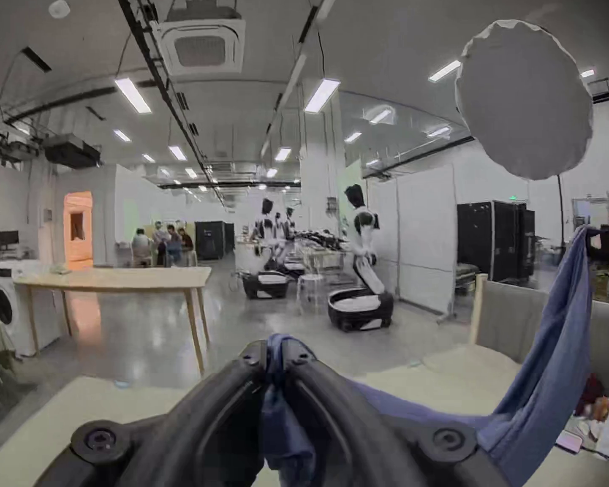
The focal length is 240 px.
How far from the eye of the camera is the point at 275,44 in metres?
3.994

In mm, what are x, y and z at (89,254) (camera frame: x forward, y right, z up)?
(4988, -6116, -372)

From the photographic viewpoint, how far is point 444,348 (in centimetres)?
187.0

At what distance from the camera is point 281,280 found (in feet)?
12.046

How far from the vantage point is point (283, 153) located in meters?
6.969

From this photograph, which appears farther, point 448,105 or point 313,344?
point 448,105

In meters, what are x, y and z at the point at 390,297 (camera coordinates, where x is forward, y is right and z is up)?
(2.519, 0.959, -0.586)

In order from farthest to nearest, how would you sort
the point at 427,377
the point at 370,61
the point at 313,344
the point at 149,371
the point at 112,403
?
the point at 370,61, the point at 313,344, the point at 149,371, the point at 427,377, the point at 112,403

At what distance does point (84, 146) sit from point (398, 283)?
7.647 metres

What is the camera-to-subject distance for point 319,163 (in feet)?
19.348

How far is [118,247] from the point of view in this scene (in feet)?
16.801

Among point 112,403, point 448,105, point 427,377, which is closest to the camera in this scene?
point 112,403

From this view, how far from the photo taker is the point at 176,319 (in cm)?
271.4

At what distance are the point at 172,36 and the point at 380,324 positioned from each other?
12.841 ft

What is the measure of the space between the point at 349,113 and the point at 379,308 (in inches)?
273.10

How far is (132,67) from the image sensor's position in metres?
3.292

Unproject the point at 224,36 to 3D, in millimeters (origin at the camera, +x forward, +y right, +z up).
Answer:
(1899, -796, 2316)

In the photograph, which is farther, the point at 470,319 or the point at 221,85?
the point at 221,85

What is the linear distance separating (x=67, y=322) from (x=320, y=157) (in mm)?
6048

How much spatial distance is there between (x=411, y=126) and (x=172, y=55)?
27.194 ft

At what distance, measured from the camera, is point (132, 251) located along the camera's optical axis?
4892 millimetres

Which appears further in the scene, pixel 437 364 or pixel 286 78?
pixel 286 78

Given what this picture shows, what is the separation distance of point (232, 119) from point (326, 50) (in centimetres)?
420.0
